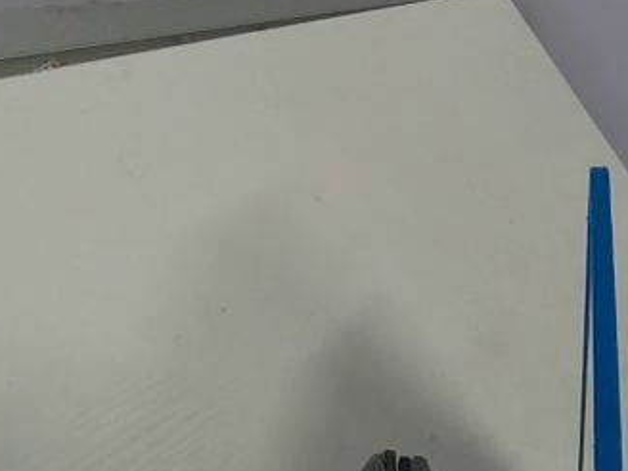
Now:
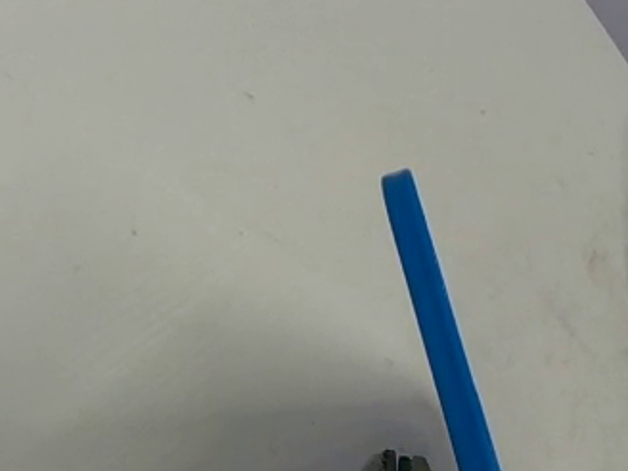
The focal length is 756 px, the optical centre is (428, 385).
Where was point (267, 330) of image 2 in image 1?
[330, 401]
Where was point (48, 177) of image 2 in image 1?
[156, 259]
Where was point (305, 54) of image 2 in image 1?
[363, 165]
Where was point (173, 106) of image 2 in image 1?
[256, 204]
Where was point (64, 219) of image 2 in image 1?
[167, 295]
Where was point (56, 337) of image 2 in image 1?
[158, 396]
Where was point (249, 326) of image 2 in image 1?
[315, 397]
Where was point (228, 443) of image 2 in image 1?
out of view
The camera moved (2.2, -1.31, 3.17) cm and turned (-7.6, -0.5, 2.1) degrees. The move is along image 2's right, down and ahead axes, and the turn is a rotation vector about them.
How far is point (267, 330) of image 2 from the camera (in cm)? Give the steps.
In image 1: (330, 401)
Lens distortion: small
Without the rotation = (330, 401) rotated by (7.6, 0.5, -2.1) degrees = (335, 304)
Disparity in x = 335 - 267 = 68 px
Pixels from centre = 335 - 428 = -93 px
Depth = (focal length * move right - pixels from centre * move ahead) / disparity = (756 * 2.2 - (-93) * 3.17) / 68 = (1663.2 - (-294.81)) / 68 = 1958.01 / 68 = 28.8 cm
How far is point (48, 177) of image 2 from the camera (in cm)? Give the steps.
In image 1: (156, 259)
Lens distortion: small
Without the rotation = (156, 259) rotated by (7.6, 0.5, -2.1) degrees = (149, 164)
Disparity in x = 149 - 48 = 101 px
Pixels from centre = 149 - 428 = -279 px
Depth = (focal length * move right - pixels from centre * move ahead) / disparity = (756 * 2.2 - (-279) * 3.17) / 101 = (1663.2 - (-884.43)) / 101 = 2547.63 / 101 = 25.2 cm
